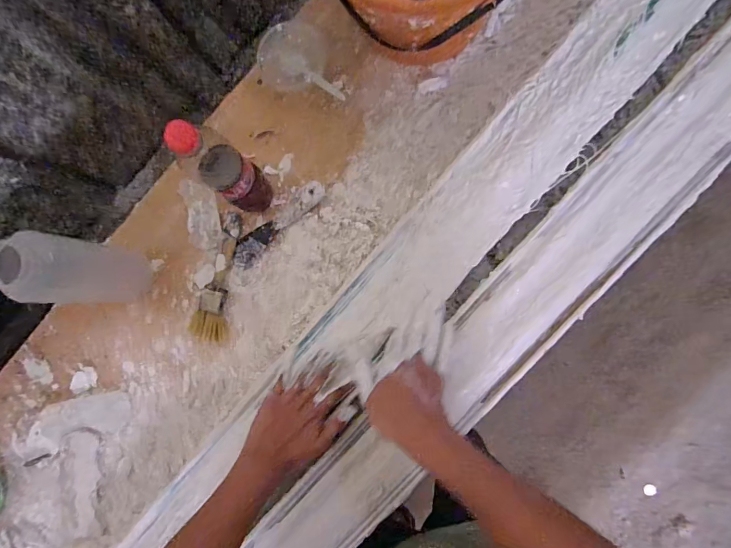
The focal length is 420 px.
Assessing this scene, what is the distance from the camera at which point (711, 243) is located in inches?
49.28

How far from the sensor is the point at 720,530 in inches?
47.38

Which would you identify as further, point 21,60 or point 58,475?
point 21,60

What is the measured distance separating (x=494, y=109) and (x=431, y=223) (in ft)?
0.601

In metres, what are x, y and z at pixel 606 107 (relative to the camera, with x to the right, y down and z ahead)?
(0.304, -0.208, 0.556)

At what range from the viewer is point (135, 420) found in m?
0.642

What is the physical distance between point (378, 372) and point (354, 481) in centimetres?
19.8

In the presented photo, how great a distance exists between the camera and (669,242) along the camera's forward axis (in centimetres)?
131.6

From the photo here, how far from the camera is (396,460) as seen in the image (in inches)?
21.62

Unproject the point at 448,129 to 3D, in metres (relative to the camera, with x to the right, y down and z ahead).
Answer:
(0.123, -0.214, 0.648)

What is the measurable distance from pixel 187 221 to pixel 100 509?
0.477 meters

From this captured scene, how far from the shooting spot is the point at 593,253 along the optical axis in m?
0.555

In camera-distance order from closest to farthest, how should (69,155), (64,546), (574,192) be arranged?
(574,192) → (64,546) → (69,155)

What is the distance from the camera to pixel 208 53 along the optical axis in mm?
1171

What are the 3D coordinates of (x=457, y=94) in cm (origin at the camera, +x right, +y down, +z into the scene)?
(13.5, -26.3, 64.7)

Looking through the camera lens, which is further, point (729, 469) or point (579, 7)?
point (729, 469)

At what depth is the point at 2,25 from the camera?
82.4 centimetres

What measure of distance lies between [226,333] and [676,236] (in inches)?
53.52

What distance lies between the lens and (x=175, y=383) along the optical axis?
25.28 inches

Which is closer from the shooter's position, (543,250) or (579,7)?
(543,250)

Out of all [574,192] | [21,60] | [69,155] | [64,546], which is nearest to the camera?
[574,192]

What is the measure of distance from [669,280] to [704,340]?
0.200 meters

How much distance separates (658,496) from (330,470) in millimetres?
1303
